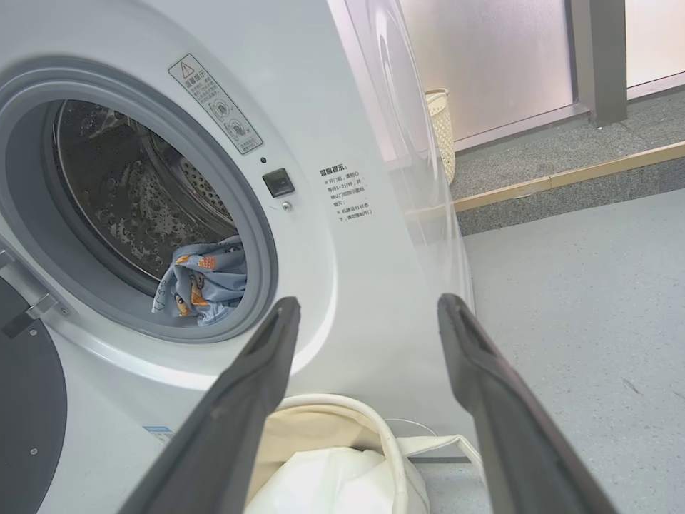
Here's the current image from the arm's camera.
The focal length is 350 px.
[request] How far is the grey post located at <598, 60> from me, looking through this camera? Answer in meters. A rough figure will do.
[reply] About 0.86 meters
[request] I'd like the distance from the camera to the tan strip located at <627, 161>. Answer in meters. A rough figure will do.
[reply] About 0.79 meters
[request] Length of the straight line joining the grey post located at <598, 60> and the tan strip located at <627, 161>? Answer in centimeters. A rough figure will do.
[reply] About 30 centimeters
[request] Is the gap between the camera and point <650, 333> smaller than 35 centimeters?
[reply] No
